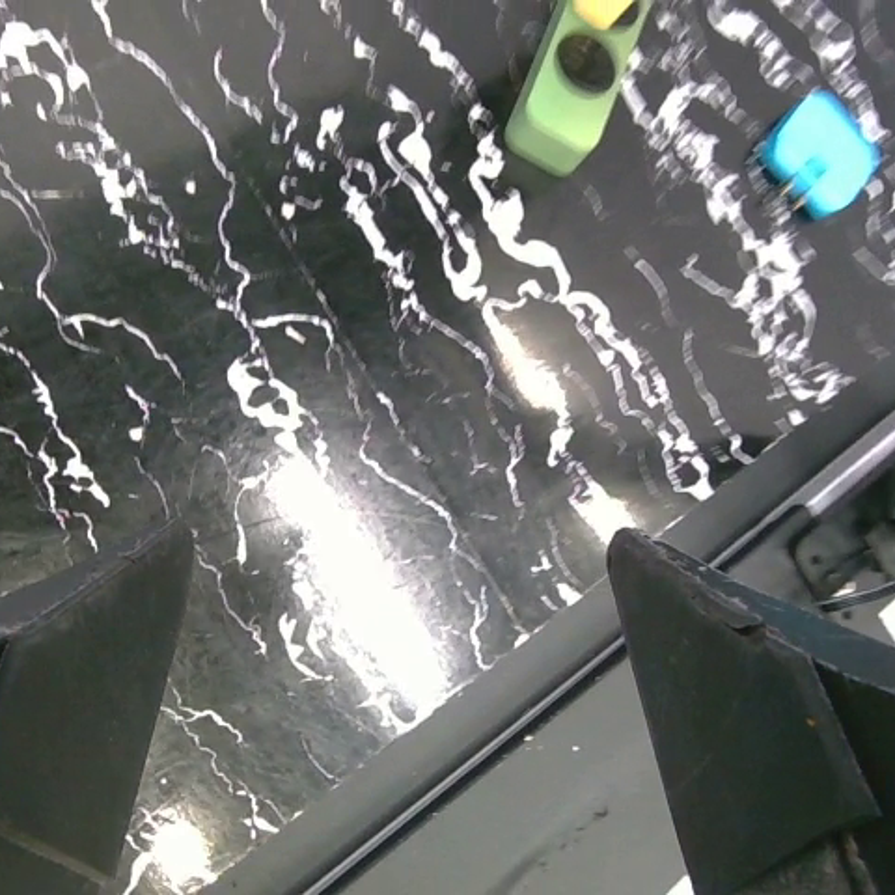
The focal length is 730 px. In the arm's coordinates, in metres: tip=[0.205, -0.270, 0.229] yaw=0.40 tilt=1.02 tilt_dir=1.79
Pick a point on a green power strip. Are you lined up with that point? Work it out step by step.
Green power strip: pixel (571, 88)
Going straight down, the gripper lands at: (281, 545)
Offset right in the image ≈ 0.141 m
Offset up in the image ≈ 0.246 m
Image right, in the arm's axes = (cos(yaw), sin(yaw)) = (cos(0.40), sin(0.40)) = (0.921, 0.389)
Image up, in the arm's axes = (-sin(yaw), cos(yaw)) = (-0.389, 0.921)
Move = offset right · image right + offset up · image up = 0.141 · (0.921, 0.389) + 0.246 · (-0.389, 0.921) = (0.034, 0.281) m
New position = tip + move = (0.205, -0.270) + (0.034, 0.281) = (0.239, 0.011) m
Length of the move = √(0.034² + 0.281²) = 0.283 m
Lined up (within 0.02 m)? 0.283 ≥ 0.02, so no
